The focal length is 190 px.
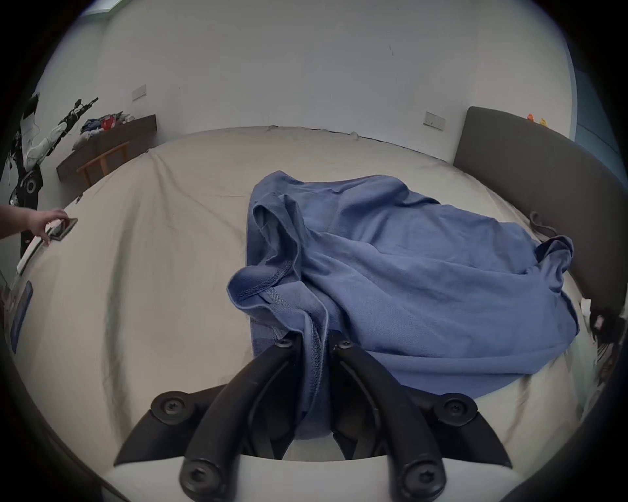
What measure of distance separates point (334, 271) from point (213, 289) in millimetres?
101

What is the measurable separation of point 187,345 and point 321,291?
10.7 centimetres

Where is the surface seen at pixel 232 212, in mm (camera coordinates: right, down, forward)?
(-104, -50, 219)

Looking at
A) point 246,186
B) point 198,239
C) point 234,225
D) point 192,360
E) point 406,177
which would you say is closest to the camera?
point 192,360

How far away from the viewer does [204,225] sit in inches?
7.67

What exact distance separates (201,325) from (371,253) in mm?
154

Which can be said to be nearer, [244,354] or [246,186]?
[244,354]

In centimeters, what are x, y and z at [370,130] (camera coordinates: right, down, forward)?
(35.6, -77.1, 98.9)

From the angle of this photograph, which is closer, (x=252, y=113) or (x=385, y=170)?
(x=385, y=170)

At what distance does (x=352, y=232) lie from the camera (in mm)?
201

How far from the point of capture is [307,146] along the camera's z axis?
0.554 meters

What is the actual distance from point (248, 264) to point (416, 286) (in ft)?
0.487

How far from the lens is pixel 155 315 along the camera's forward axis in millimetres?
108

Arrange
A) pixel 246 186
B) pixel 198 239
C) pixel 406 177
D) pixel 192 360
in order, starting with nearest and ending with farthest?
pixel 192 360, pixel 198 239, pixel 246 186, pixel 406 177

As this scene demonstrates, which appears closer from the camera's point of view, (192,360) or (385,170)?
(192,360)

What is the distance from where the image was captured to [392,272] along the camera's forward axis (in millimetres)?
151

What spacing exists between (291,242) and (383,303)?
89 mm

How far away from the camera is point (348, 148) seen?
2.010 feet

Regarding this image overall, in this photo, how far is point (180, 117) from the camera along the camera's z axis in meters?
0.853

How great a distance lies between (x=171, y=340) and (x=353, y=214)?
22.1cm

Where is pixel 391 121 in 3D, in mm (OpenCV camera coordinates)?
(490, -834, 932)

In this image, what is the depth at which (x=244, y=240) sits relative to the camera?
0.182 meters

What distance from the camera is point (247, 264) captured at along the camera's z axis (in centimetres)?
15.8
